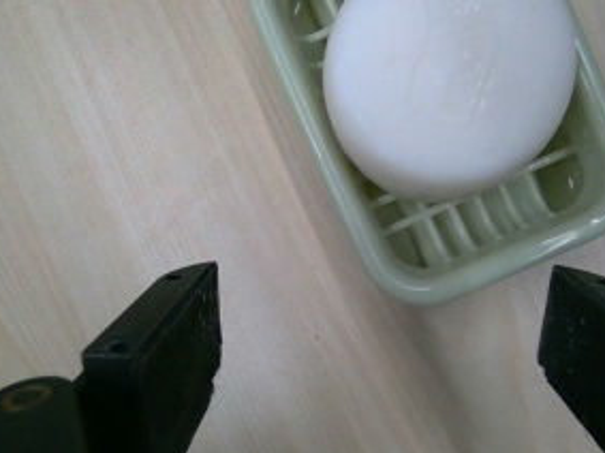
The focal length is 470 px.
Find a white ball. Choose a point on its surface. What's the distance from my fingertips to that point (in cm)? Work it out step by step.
Where the fingertips would meet: pixel (371, 283), depth ≈ 11.2 cm
White ball: pixel (450, 69), depth ≈ 11.6 cm
Forward = object depth - fingertip depth = 11.6 - 11.2 = 0.4 cm
Right of the fingertips ≈ 2.0 cm
Down from the fingertips ≈ -5.3 cm
Distance = √(forward² + right² + down²) = √(0.4² + 2.0² + (-5.3)²) = 5.7 cm
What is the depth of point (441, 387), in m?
0.173
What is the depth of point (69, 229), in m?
0.180
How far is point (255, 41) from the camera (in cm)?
17.1
